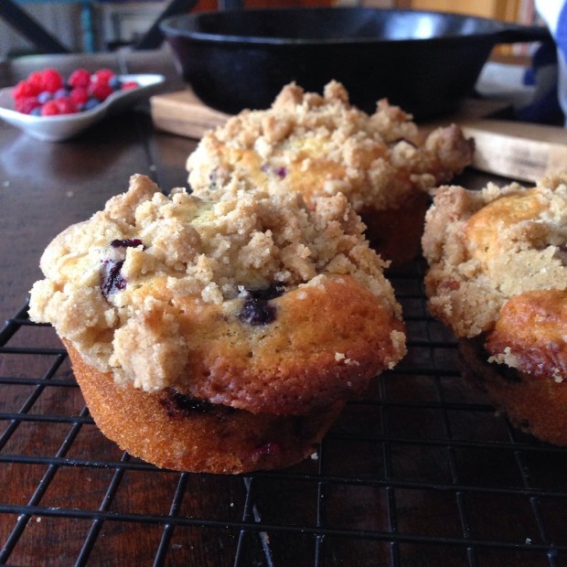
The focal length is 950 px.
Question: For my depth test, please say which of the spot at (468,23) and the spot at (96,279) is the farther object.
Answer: The spot at (468,23)

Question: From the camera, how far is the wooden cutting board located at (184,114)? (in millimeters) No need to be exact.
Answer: Approx. 614 millimeters

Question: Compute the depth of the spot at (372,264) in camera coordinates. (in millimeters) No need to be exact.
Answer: Approx. 323 millimeters

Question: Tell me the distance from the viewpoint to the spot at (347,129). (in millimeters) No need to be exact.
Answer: Approx. 417 millimeters

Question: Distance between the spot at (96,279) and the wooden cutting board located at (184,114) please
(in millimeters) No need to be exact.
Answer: Approx. 330 millimeters

